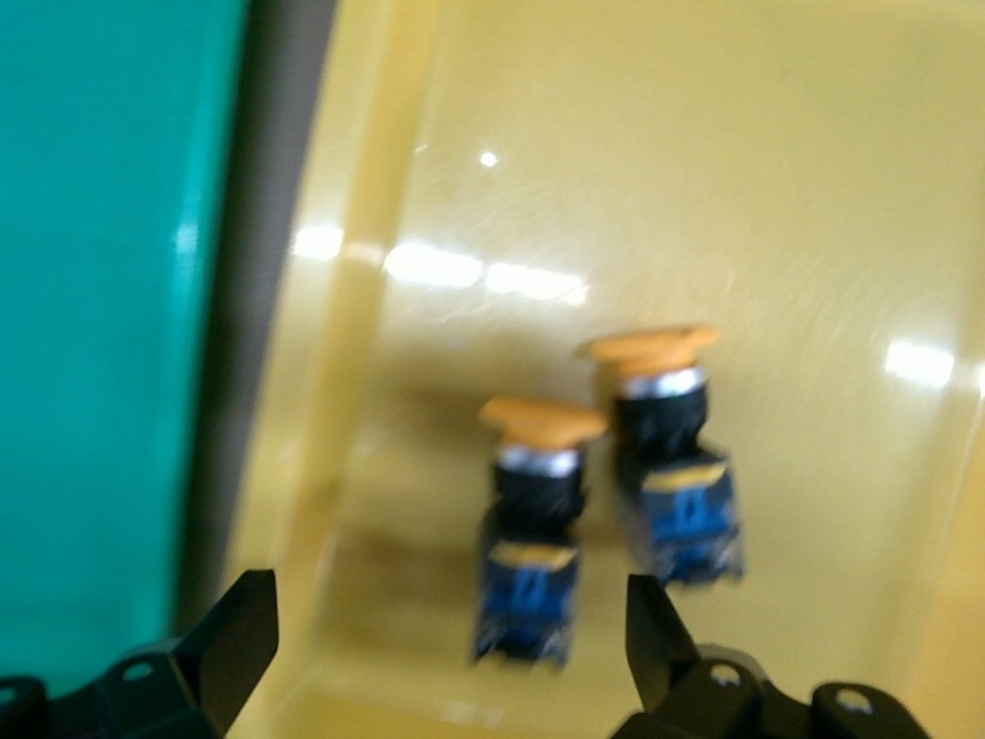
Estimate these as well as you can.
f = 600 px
Could you tell me the side and height adjustment to line the gripper up with the yellow-capped button at (x=539, y=424)? Reply in plain English. The offset is 24 mm to the right and 42 mm up.
How far forward of the tool tip is the yellow-capped button at (x=539, y=424), along the tool axis? Reply in plain English. 19 mm from the fingertips.
